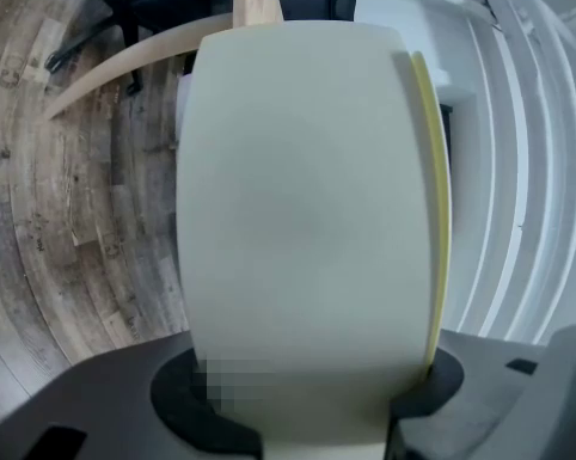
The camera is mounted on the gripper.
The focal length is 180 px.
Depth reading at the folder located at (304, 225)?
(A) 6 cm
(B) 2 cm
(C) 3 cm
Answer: A
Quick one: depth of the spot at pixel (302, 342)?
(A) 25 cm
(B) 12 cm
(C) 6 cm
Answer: C
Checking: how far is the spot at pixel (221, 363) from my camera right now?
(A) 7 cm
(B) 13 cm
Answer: A
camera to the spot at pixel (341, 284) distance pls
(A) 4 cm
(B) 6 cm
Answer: B
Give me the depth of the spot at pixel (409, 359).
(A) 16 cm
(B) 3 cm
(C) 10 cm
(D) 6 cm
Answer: D
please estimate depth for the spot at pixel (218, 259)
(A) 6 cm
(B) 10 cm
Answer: A
